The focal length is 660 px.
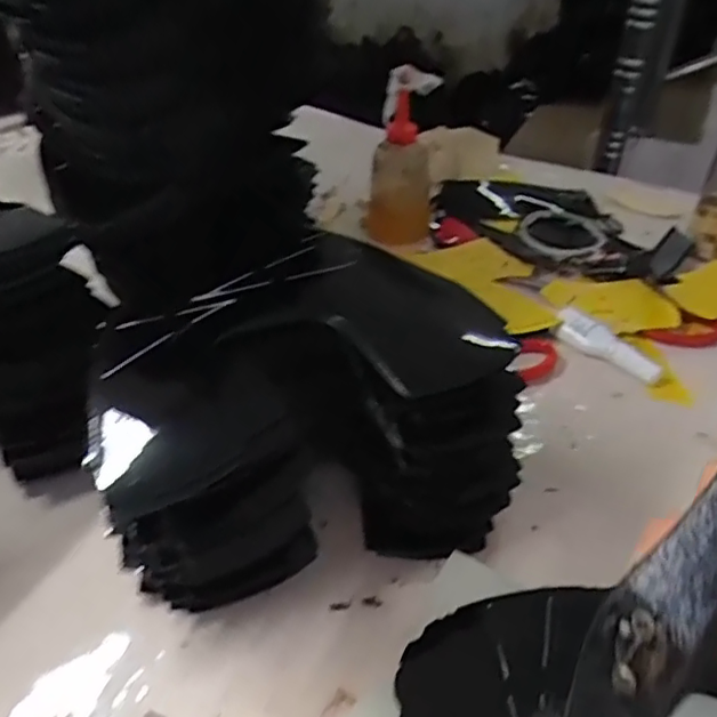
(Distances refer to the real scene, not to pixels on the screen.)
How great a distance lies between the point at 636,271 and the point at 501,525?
12.07 inches

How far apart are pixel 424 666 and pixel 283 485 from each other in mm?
108

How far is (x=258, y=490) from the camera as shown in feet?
1.033

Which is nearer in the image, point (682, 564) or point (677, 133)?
point (682, 564)

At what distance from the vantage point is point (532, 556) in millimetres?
386

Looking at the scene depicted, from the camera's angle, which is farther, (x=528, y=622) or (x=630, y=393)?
(x=630, y=393)

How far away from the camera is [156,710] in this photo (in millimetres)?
318

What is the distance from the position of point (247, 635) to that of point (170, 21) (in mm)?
367

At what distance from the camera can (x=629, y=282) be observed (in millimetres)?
587

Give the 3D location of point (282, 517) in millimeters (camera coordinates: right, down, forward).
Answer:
(-38, 81, 334)

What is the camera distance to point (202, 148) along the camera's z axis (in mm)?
474

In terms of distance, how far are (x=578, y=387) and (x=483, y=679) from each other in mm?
267

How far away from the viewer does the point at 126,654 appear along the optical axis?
0.334 metres

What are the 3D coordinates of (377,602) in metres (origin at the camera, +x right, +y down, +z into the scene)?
(0.010, 0.134, 0.364)

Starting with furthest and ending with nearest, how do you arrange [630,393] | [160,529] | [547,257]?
1. [547,257]
2. [630,393]
3. [160,529]

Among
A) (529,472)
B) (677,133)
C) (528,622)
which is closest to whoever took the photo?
(528,622)

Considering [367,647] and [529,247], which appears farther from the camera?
[529,247]

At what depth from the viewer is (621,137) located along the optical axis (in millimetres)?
1513

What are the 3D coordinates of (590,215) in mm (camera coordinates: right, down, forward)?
(253, -156, 719)

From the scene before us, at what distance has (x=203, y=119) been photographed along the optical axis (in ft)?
1.530

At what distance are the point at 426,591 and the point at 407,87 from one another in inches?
18.10

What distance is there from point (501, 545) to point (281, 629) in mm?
139

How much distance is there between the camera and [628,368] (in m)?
0.520
